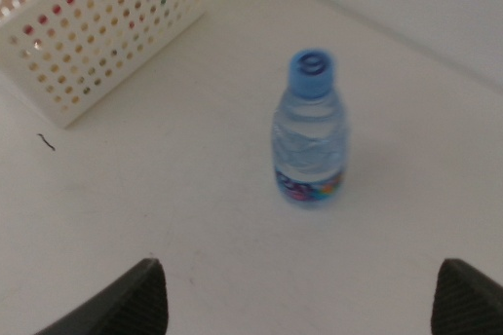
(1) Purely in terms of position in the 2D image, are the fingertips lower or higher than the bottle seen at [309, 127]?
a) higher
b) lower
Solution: b) lower
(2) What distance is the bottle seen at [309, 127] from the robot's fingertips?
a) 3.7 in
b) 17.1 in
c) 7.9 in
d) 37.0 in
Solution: c) 7.9 in
